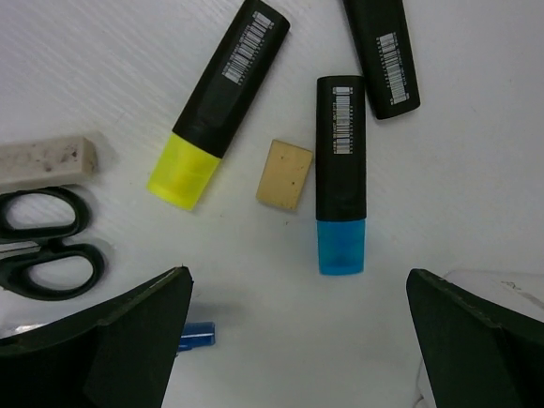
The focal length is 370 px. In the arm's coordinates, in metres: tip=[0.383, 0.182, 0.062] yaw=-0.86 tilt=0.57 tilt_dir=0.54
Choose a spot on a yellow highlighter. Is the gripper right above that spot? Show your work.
Yellow highlighter: pixel (219, 102)
Going straight down, the gripper lands at: (286, 228)
Error right in the image ≈ -0.031 m
Error up in the image ≈ 0.068 m
Image right, in the arm's axes = (cos(yaw), sin(yaw)) = (cos(-0.86), sin(-0.86)) = (0.652, -0.758)
Image up, in the arm's axes = (-sin(yaw), cos(yaw)) = (0.758, 0.652)
Move = error right · image right + error up · image up = -0.031 · (0.652, -0.758) + 0.068 · (0.758, 0.652) = (0.031, 0.068) m
Goal = tip + move = (0.383, 0.182) + (0.031, 0.068) = (0.414, 0.250) m
Length of the move = √(0.031² + 0.068²) = 0.075 m
Lined up (within 0.02 m)? 0.075 ≥ 0.02, so no
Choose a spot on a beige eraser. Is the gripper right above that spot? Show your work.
Beige eraser: pixel (288, 161)
Going straight down, the gripper lands at: (286, 228)
Error right in the image ≈ 0.001 m
Error up in the image ≈ 0.039 m
Image right, in the arm's axes = (cos(yaw), sin(yaw)) = (cos(-0.86), sin(-0.86)) = (0.652, -0.758)
Image up, in the arm's axes = (-sin(yaw), cos(yaw)) = (0.758, 0.652)
Move = error right · image right + error up · image up = 0.001 · (0.652, -0.758) + 0.039 · (0.758, 0.652) = (0.030, 0.025) m
Goal = tip + move = (0.383, 0.182) + (0.030, 0.025) = (0.413, 0.207) m
Length of the move = √(0.030² + 0.025²) = 0.039 m
Lined up (within 0.02 m)? 0.039 ≥ 0.02, so no
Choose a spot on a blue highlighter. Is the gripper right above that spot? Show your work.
Blue highlighter: pixel (340, 145)
Going straight down, the gripper lands at: (286, 228)
Error right in the image ≈ 0.027 m
Error up in the image ≈ 0.047 m
Image right, in the arm's axes = (cos(yaw), sin(yaw)) = (cos(-0.86), sin(-0.86)) = (0.652, -0.758)
Image up, in the arm's axes = (-sin(yaw), cos(yaw)) = (0.758, 0.652)
Move = error right · image right + error up · image up = 0.027 · (0.652, -0.758) + 0.047 · (0.758, 0.652) = (0.053, 0.010) m
Goal = tip + move = (0.383, 0.182) + (0.053, 0.010) = (0.436, 0.192) m
Length of the move = √(0.053² + 0.010²) = 0.054 m
Lined up (within 0.02 m)? 0.054 ≥ 0.02, so no
